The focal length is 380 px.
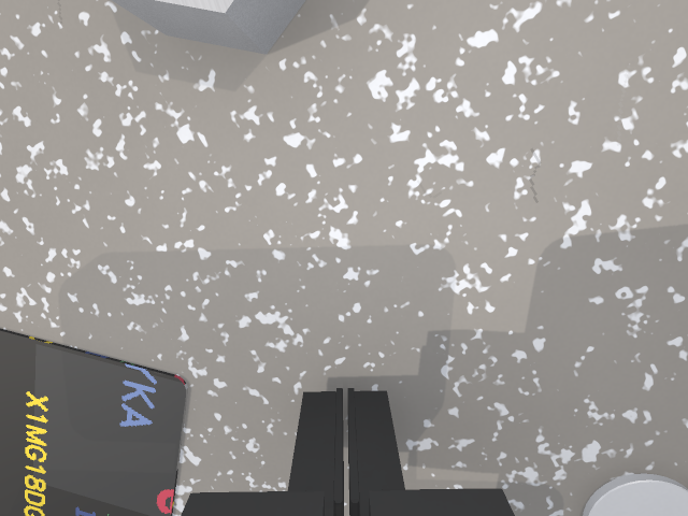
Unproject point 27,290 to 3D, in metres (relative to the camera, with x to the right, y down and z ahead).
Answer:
(-0.068, 0.007, 0.081)

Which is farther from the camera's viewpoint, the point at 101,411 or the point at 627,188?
the point at 101,411

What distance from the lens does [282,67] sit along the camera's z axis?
6.6 cm

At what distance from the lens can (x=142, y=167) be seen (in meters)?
0.073

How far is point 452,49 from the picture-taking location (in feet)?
0.203

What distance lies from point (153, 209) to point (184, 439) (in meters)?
0.051

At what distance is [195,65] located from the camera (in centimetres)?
6.7

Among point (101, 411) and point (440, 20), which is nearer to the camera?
point (440, 20)

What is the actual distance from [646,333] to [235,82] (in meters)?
0.086

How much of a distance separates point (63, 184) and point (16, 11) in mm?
32

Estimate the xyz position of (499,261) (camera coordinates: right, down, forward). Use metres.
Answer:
(0.028, 0.001, 0.068)

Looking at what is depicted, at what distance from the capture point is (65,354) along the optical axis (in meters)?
0.083

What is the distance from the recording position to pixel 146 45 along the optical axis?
2.67 inches

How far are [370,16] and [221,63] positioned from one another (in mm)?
27

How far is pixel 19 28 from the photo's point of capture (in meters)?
0.070

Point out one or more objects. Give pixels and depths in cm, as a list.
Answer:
- card (86, 432): 8.6 cm

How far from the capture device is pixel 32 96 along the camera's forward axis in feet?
0.237
